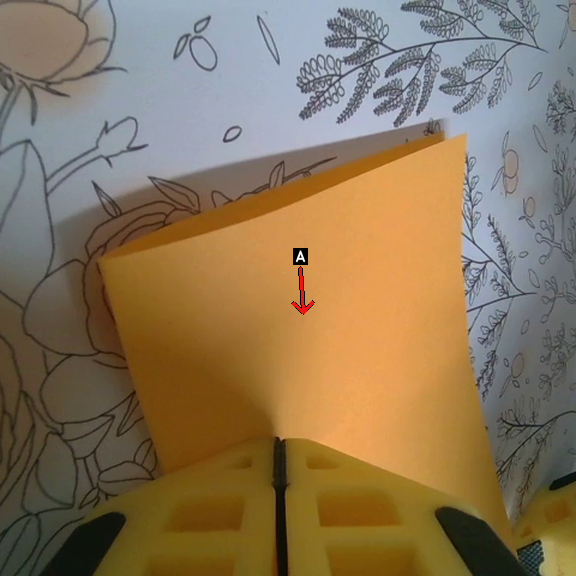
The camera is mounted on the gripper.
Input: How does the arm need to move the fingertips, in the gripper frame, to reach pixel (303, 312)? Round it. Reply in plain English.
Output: 0 cm to the right, 3 cm up and 1 cm forward, gripper frame.
